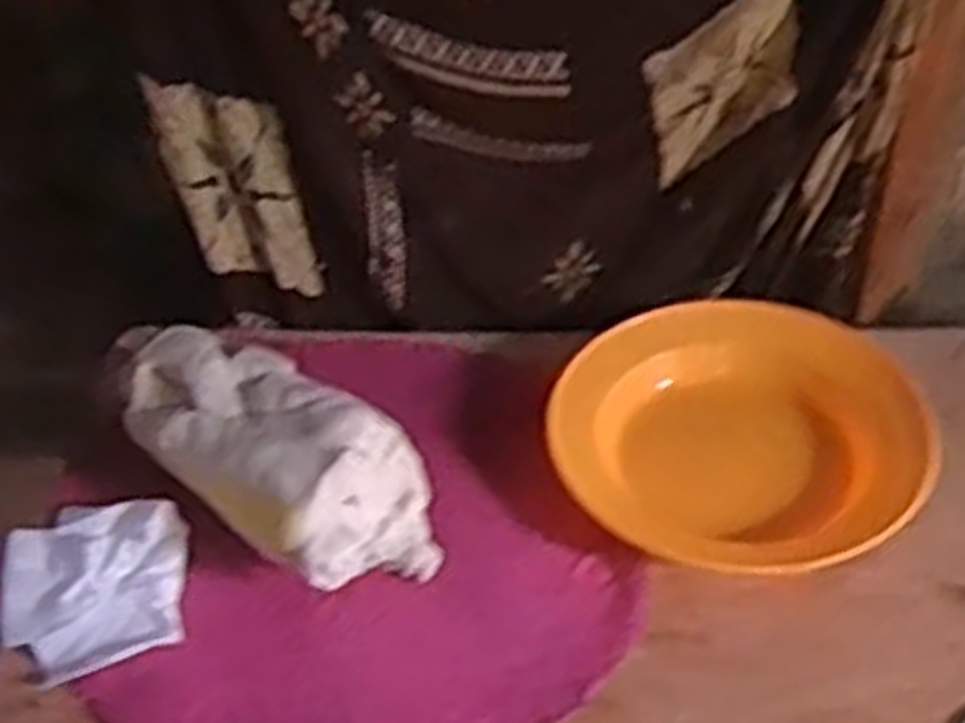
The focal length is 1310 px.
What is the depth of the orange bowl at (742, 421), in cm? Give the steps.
Edges: (544, 436), (940, 436)
Physical size ~ 24.8 cm
Size in pixels = 940 - 544 = 396 px
Depth = focal length * physical size / size in pixels = 1310 * 24.8 / 396 = 82.0 cm
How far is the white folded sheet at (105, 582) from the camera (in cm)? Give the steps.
Edges: (0, 590), (184, 590)
Physical size ~ 10.6 cm
Size in pixels = 184 - 0 = 184 px
Depth = focal length * physical size / size in pixels = 1310 * 10.6 / 184 = 75.5 cm
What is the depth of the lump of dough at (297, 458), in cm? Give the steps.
Edges: (110, 355), (444, 557)
Physical size ~ 23.1 cm
Size in pixels = sqrt((444 - 110)**2 + (557 - 355)**2) = 390 px
Depth = focal length * physical size / size in pixels = 1310 * 23.1 / 390 = 77.6 cm
